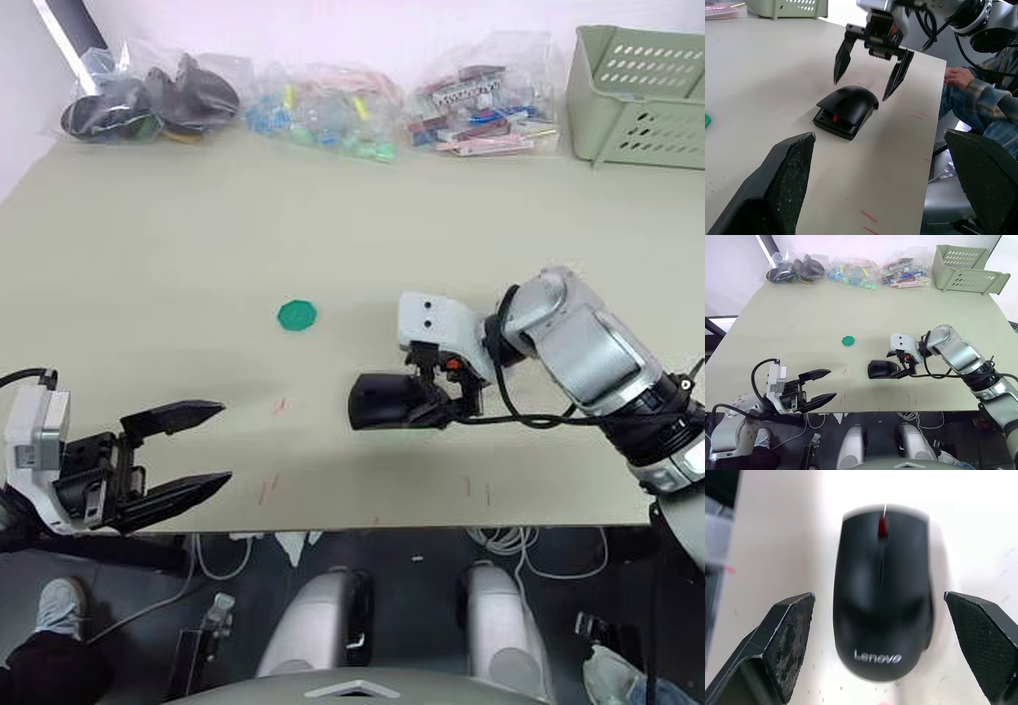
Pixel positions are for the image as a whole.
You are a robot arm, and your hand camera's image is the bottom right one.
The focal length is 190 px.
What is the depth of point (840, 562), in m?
0.122
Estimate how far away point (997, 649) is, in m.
0.062
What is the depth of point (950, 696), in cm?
11.4
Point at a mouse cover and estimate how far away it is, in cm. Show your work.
Pixel: (883, 593)
Opposite edges: (883, 511), (883, 681)
Size in the image = 681 − 511 = 170 px
Physical size ≈ 10.1 cm
Distance from the camera = focal length × physical size ÷ size in the image = 190 × 10.1 ÷ 170 = 11.3 cm
